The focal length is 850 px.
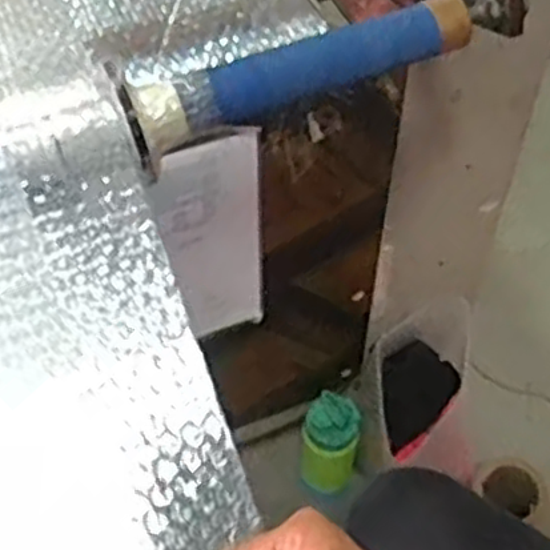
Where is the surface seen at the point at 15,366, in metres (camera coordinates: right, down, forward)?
(-0.133, 0.047, 0.446)

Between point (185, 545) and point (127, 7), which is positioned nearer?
point (185, 545)

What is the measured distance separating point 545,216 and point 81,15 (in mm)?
1179

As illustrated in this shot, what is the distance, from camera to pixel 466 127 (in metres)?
0.871

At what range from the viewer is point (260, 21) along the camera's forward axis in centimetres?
66.5

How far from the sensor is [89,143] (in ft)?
1.568

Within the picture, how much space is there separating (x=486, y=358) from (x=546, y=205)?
431mm

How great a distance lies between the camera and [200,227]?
2.497ft

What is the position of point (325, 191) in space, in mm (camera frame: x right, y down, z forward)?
(48, -79, 794)

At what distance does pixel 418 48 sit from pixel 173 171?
249 mm

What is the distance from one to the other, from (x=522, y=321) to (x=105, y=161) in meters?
0.984

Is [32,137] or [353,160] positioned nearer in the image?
[32,137]

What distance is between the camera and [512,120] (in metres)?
0.886

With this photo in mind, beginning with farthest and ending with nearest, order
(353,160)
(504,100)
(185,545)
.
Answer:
1. (504,100)
2. (353,160)
3. (185,545)

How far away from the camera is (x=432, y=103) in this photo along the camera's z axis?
0.815 metres

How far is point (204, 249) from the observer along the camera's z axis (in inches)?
31.14

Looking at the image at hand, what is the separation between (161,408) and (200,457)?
3.2 centimetres

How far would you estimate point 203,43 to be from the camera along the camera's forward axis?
2.156ft

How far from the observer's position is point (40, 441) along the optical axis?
1.442ft

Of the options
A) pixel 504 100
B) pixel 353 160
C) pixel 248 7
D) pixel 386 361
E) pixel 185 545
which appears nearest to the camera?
pixel 185 545

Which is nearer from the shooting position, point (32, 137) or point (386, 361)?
point (32, 137)

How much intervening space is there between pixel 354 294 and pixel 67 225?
55.4cm

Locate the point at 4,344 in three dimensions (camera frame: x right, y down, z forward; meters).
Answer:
(-0.139, 0.035, 0.449)
